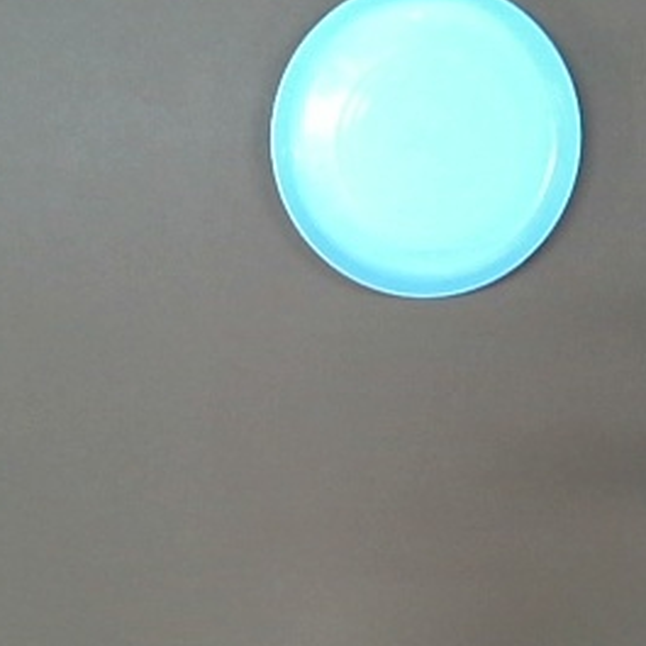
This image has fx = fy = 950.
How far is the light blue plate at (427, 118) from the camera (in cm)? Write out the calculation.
Physical size ≈ 18.4 cm
Edges: (271, 137), (578, 137)
Size in pixels = 578 - 271 = 307 px
Distance = focal length · physical size / size in pixels = 950 · 18.4 / 307 = 56.9 cm
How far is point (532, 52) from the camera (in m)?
0.55
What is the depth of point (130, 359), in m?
0.62
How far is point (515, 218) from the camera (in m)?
0.58
